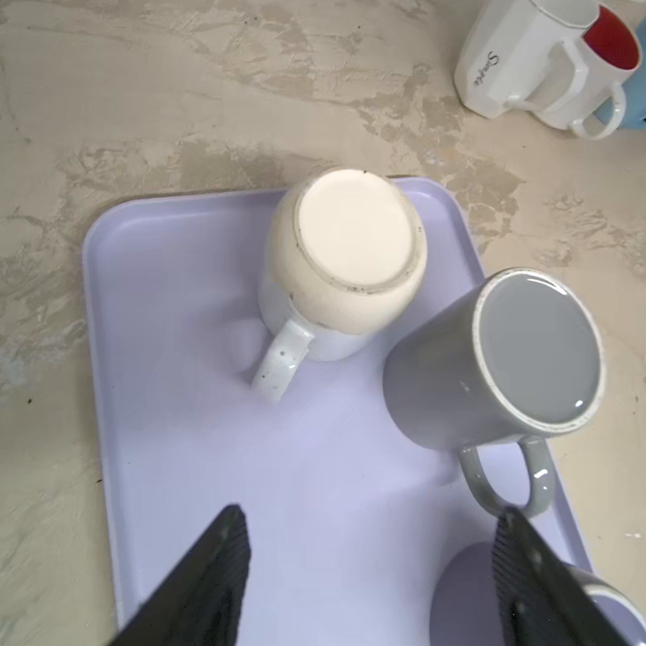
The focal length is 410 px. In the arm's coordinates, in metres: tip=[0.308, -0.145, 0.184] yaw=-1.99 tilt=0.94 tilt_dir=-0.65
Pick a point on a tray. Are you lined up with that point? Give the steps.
Tray: at (363, 513)
Going straight down, the gripper lands at: (283, 514)
Offset right in the image: about 0.049 m
Offset up in the image: about 0.000 m
Image right, in the arm's axes = (cos(yaw), sin(yaw)) = (cos(-1.99), sin(-1.99)) = (-0.407, -0.913)
Image up, in the arm's axes = (-sin(yaw), cos(yaw)) = (0.913, -0.407)
Move = offset right * image right + offset up * image up = 0.049 * (-0.407, -0.913) + 0.000 * (0.913, -0.407) = (-0.020, -0.045) m
New position = tip + move = (0.308, -0.145) + (-0.020, -0.045) = (0.288, -0.190) m
Distance to move = sqrt((-0.020)^2 + (-0.045)^2) = 0.049 m
Lined up (within 0.02 m)? 0.049 >= 0.02, so no
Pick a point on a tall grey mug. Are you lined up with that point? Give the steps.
Tall grey mug: at (494, 374)
Going straight down, the gripper lands at: (283, 514)
Offset right in the image: about 0.075 m
Offset up in the image: about 0.053 m
Image right, in the arm's axes = (cos(yaw), sin(yaw)) = (cos(-1.99), sin(-1.99)) = (-0.407, -0.913)
Image up, in the arm's axes = (-sin(yaw), cos(yaw)) = (0.913, -0.407)
Move = offset right * image right + offset up * image up = 0.075 * (-0.407, -0.913) + 0.053 * (0.913, -0.407) = (0.018, -0.090) m
New position = tip + move = (0.308, -0.145) + (0.018, -0.090) = (0.326, -0.235) m
Distance to move = sqrt(0.018^2 + (-0.090)^2) = 0.092 m
Lined up (within 0.02 m)? 0.092 >= 0.02, so no
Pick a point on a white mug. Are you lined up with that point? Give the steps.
White mug: at (540, 10)
Going straight down, the gripper lands at: (283, 514)
Offset right in the image: about 0.147 m
Offset up in the image: about 0.313 m
Image right, in the arm's axes = (cos(yaw), sin(yaw)) = (cos(-1.99), sin(-1.99)) = (-0.407, -0.913)
Image up, in the arm's axes = (-sin(yaw), cos(yaw)) = (0.913, -0.407)
Move = offset right * image right + offset up * image up = 0.147 * (-0.407, -0.913) + 0.313 * (0.913, -0.407) = (0.226, -0.262) m
New position = tip + move = (0.308, -0.145) + (0.226, -0.262) = (0.534, -0.407) m
Distance to move = sqrt(0.226^2 + (-0.262)^2) = 0.346 m
Lined up (within 0.02 m)? 0.346 >= 0.02, so no
